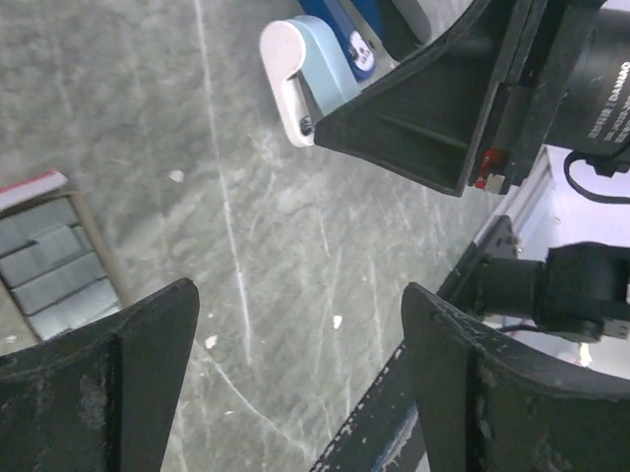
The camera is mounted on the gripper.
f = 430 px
viewer distance to pixel 477,50: 16.8 centimetres.
spatial distance pixel 414,324 to pixel 560,124: 11.2 centimetres.
pixel 598,116 camera distance: 16.8 centimetres.
pixel 235,426 observed depth: 25.5 centimetres.
further back: pixel 227,270 or pixel 414,324: Pixel 227,270.
pixel 170,367 → pixel 227,270 length: 12.9 centimetres.
